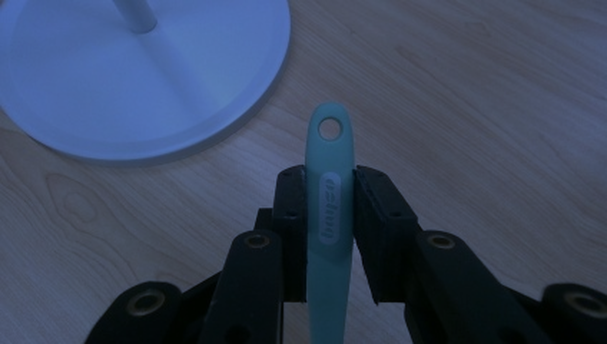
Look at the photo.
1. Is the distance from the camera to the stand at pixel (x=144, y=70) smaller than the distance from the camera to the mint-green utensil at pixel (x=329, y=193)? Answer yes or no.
No.
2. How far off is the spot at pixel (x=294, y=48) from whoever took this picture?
0.229 metres.
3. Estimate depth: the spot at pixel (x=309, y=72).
0.222 metres.
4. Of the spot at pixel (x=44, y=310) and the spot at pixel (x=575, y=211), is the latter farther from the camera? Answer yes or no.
Yes.
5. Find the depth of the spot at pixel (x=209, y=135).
0.193 metres.
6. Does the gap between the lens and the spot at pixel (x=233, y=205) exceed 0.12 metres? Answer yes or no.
Yes.
